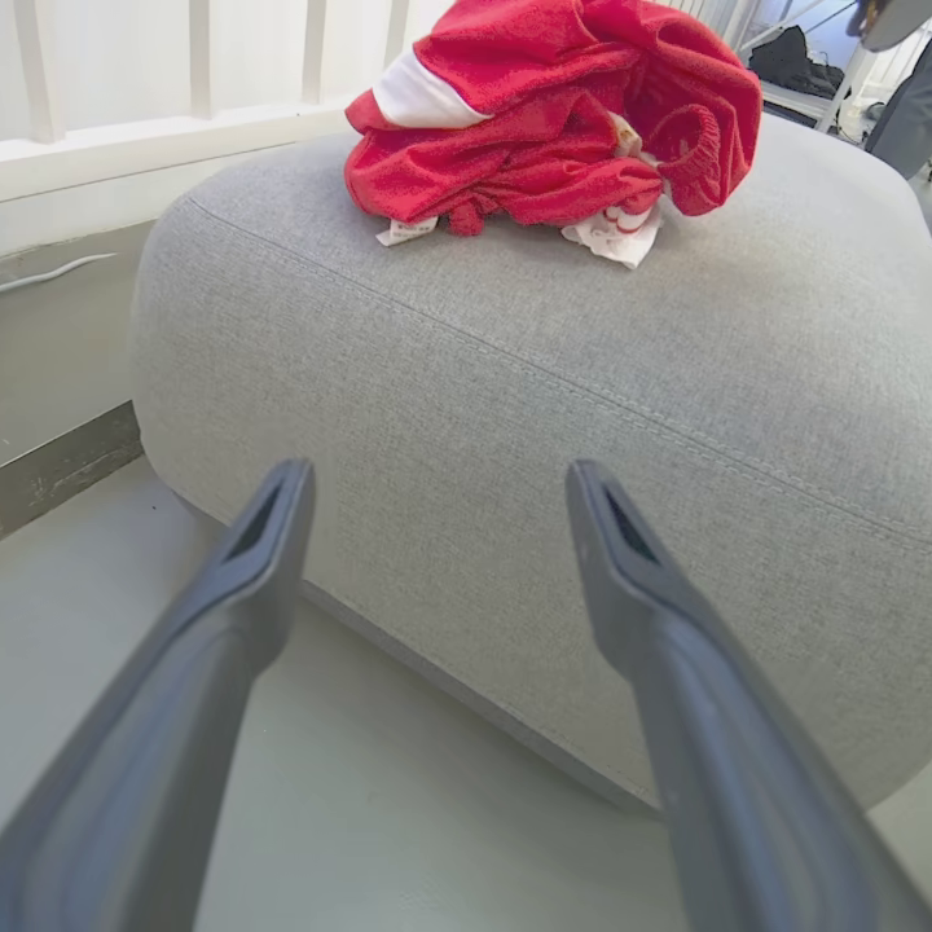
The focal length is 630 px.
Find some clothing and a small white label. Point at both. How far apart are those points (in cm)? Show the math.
Clothing: pixel (550, 130), depth ~ 33.1 cm
Small white label: pixel (621, 234), depth ~ 35.1 cm
Gap across the image ~ 6.6 cm
Depth gap = 35.1 - 33.1 = 2.0 cm
Total distance = sqrt(gap across the image**2 + depth gap**2) = sqrt(6.6**2 + 2.0**2) = 6.9 cm
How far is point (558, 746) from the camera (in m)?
0.408
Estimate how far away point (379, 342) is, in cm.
33.5
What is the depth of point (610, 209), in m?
0.348
